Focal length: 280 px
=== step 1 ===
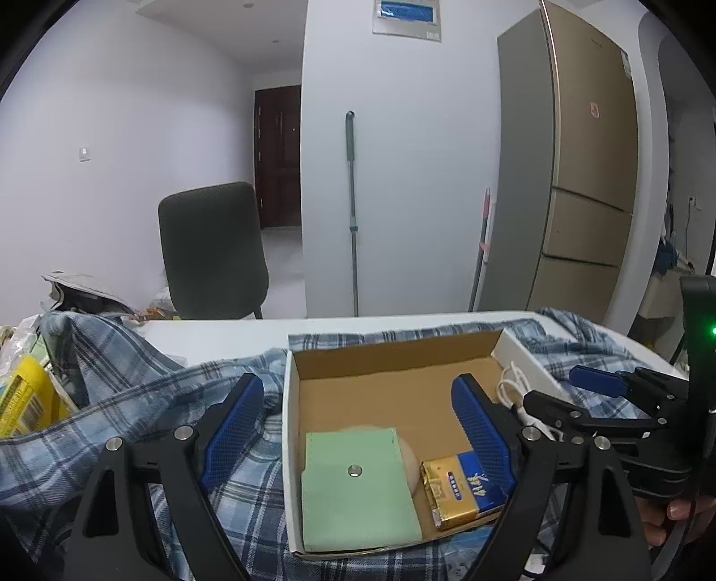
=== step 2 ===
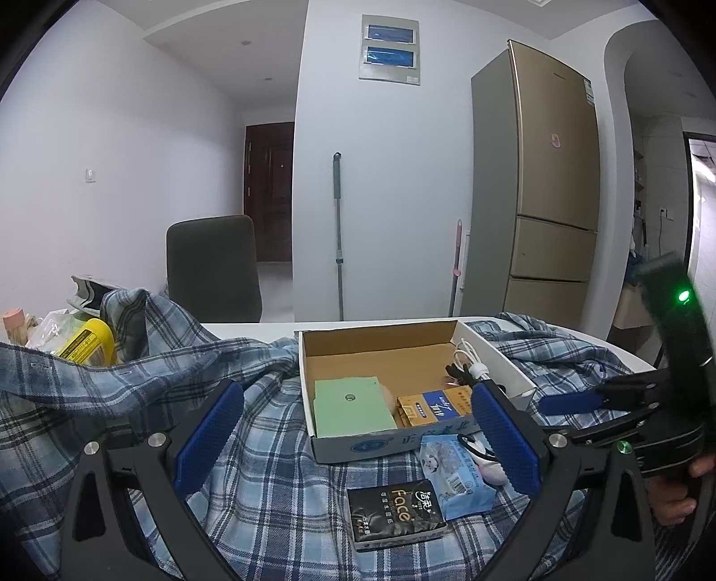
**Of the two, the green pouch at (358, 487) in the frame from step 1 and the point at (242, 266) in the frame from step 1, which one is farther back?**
The point at (242, 266) in the frame from step 1

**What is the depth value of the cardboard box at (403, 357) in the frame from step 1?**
27.7 centimetres

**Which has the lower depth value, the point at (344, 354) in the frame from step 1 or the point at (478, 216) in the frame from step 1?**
The point at (344, 354) in the frame from step 1

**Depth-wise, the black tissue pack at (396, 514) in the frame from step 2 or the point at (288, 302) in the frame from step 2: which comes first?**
The black tissue pack at (396, 514) in the frame from step 2

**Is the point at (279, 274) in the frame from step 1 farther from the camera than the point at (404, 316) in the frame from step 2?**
Yes

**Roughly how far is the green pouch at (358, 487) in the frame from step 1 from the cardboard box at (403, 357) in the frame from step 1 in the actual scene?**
15.0 centimetres

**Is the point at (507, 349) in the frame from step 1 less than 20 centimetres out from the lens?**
No

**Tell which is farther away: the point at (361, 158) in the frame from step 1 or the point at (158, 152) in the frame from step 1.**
The point at (158, 152) in the frame from step 1

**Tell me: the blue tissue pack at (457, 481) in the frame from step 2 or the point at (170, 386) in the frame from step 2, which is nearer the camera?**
The blue tissue pack at (457, 481) in the frame from step 2

